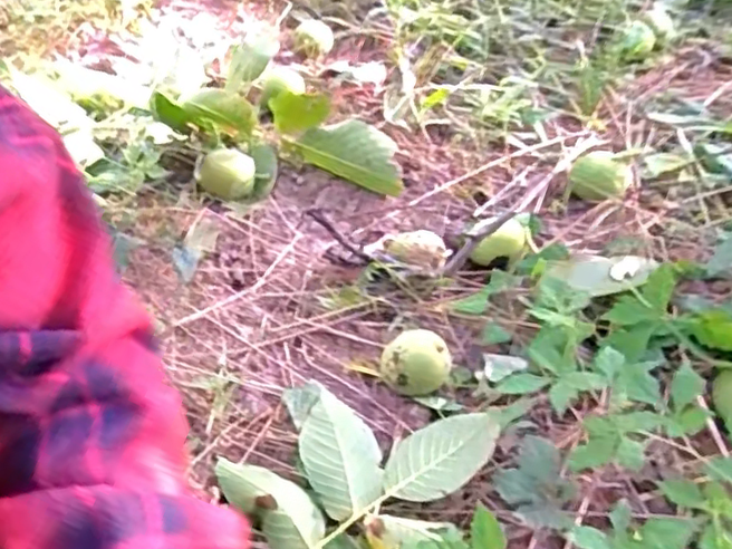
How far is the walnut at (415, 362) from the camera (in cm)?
54.6
